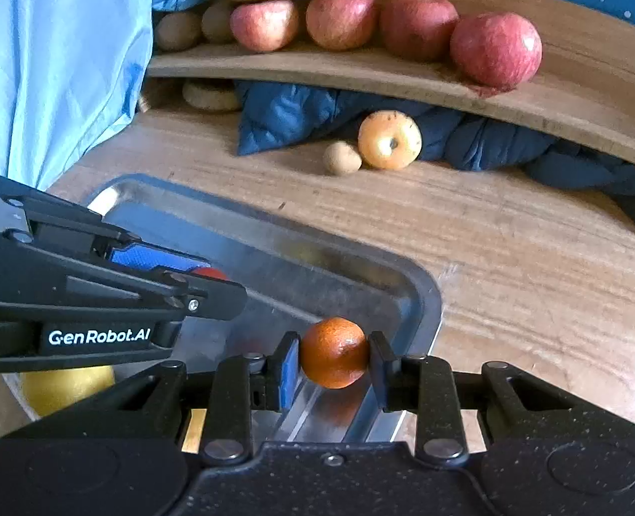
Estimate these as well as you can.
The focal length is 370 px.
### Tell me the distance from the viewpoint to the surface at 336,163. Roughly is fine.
27 cm.

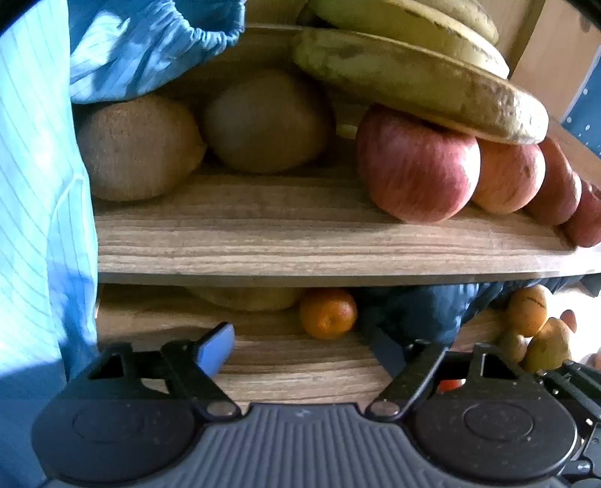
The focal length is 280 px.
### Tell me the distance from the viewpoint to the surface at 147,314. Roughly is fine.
15 cm.

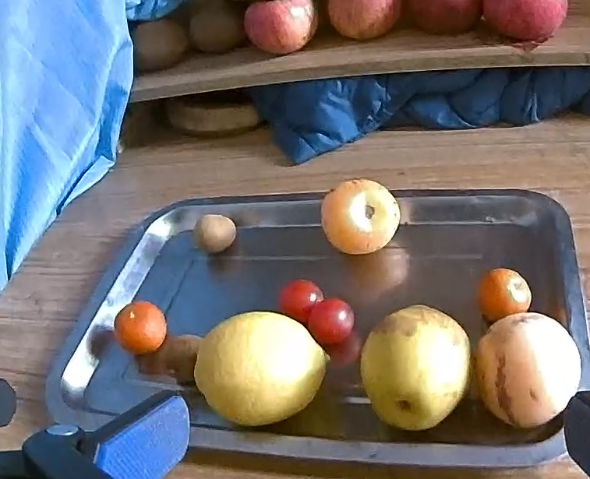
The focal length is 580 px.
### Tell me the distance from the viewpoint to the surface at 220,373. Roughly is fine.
26 cm.

